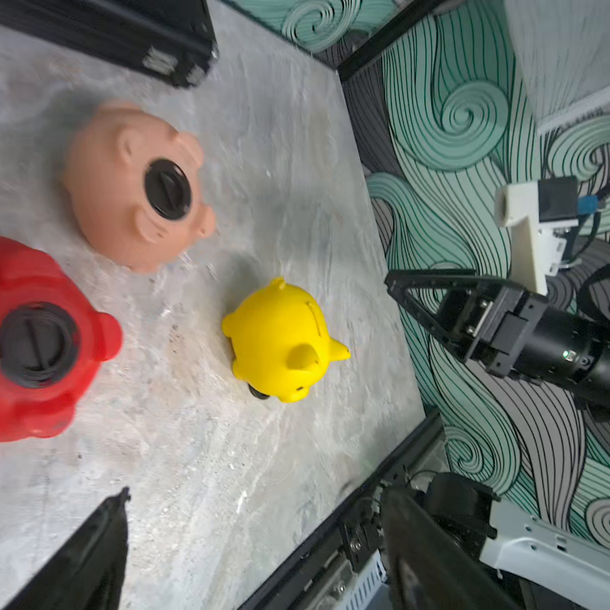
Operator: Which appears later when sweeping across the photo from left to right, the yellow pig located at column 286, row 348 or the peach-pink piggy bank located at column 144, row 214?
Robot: the yellow pig
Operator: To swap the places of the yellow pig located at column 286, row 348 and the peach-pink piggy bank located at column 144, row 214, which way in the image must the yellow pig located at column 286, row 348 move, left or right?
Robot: left
